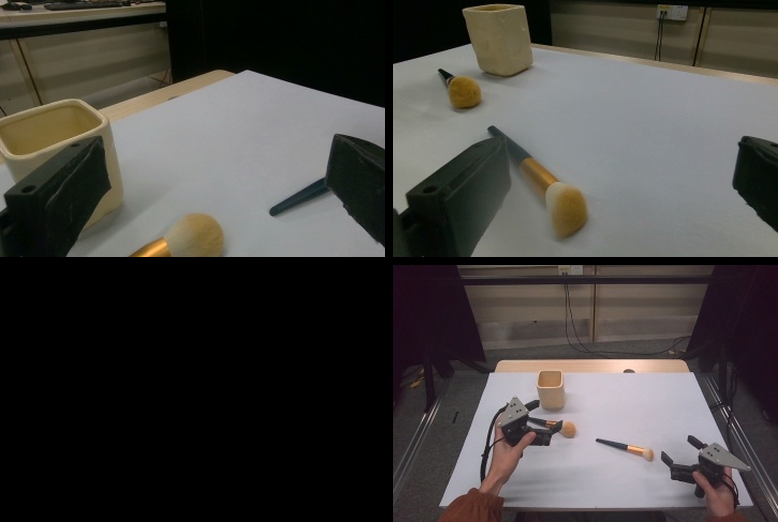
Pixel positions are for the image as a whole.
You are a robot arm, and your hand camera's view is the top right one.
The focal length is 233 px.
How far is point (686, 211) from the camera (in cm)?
17.8
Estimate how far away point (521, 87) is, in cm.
37.8
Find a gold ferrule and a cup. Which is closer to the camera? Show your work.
Gold ferrule: pixel (545, 187), depth ≈ 17.8 cm
Cup: pixel (499, 36), depth ≈ 37.2 cm
Compare the depths: 17.8 < 37.2
Closer: gold ferrule
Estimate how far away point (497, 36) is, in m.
0.371
